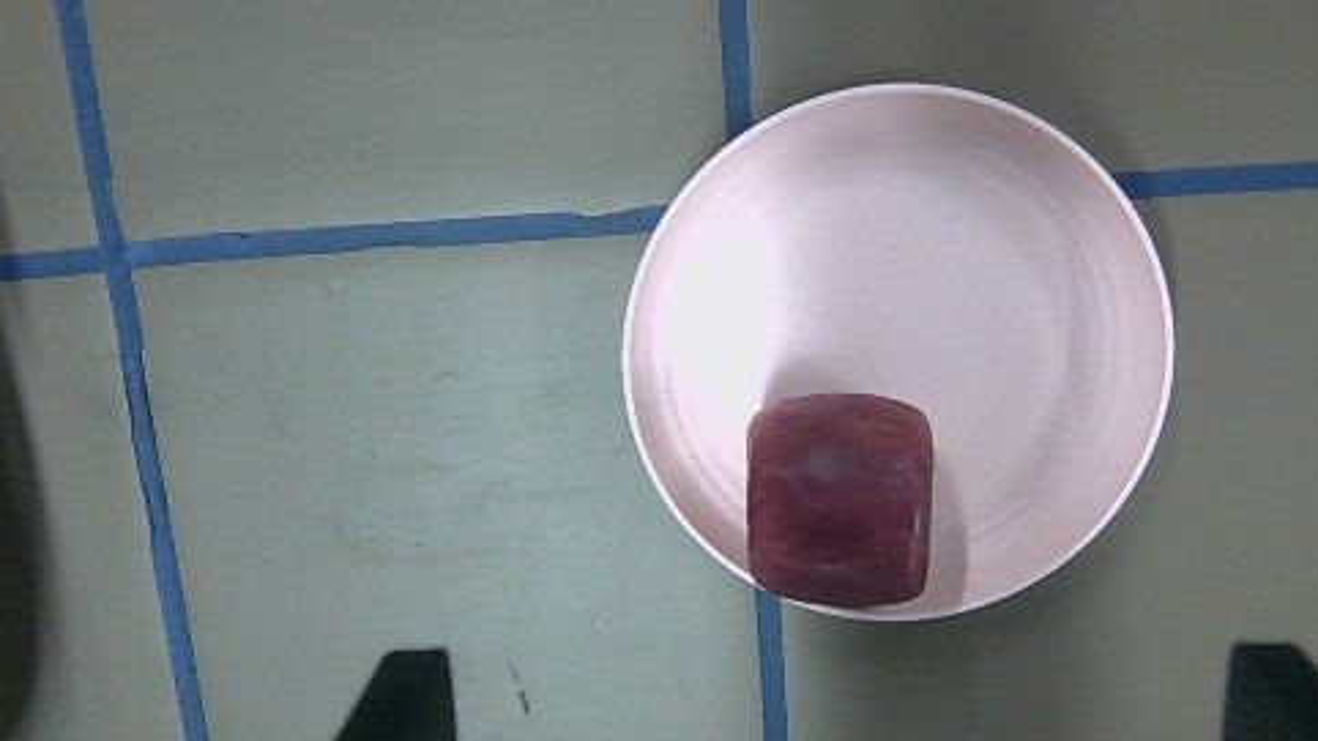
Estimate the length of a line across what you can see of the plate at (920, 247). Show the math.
Physical size ~ 19.5 cm
Edge pixels: (624, 352), (1171, 352)
Apparent size = 1171 - 624 = 547 px
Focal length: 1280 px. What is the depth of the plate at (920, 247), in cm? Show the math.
Depth = focal length * physical size / apparent size = 1280 * 19.5 / 547 = 45.6 cm
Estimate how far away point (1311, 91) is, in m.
0.459
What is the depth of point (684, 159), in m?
0.470
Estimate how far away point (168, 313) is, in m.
0.486
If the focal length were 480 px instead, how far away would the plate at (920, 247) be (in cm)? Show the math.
Depth = focal length * physical size / apparent size = 480 * 19.5 / 547 = 17.1 cm
